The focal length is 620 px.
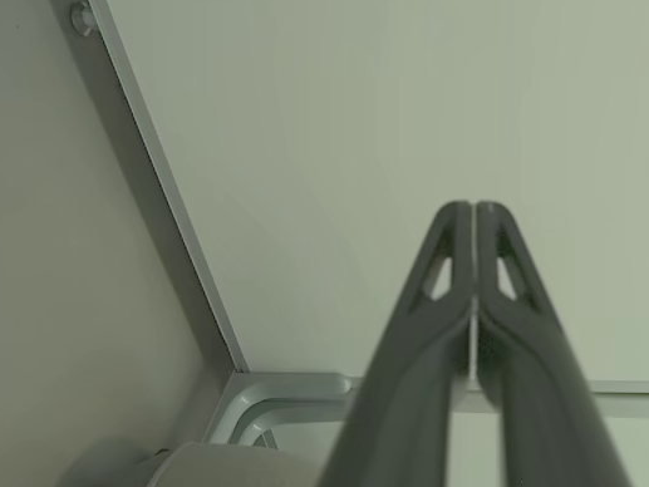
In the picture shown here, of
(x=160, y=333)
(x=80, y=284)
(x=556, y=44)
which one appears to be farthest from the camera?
(x=160, y=333)

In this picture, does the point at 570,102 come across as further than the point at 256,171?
No

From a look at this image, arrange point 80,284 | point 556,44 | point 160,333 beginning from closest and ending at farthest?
point 556,44 → point 80,284 → point 160,333

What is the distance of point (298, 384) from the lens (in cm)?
97.1

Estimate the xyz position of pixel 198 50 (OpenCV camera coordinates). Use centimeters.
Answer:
(-13.2, -20.8, 67.5)

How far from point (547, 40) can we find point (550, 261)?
0.919 ft

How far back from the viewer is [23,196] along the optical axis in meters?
0.690

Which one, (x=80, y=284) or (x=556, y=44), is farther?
(x=80, y=284)

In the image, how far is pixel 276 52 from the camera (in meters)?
0.652

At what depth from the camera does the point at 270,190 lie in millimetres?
763

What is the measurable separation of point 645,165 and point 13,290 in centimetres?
66.9

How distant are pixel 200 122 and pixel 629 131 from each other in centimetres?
48.0

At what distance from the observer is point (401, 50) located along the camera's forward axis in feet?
2.008

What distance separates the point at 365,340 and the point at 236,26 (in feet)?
1.502

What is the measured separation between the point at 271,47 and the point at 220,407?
1.961 feet

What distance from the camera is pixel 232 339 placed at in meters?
0.941

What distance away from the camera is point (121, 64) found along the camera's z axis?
0.711 m

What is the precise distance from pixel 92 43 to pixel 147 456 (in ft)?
1.763

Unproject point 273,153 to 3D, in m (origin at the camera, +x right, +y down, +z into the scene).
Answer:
(-0.057, -0.106, 0.730)

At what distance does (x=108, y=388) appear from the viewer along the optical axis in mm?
822

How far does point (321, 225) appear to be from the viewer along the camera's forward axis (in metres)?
0.777

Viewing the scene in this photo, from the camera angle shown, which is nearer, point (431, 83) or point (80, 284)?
point (431, 83)

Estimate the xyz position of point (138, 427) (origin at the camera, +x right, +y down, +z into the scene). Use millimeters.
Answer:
(-235, 237, 879)
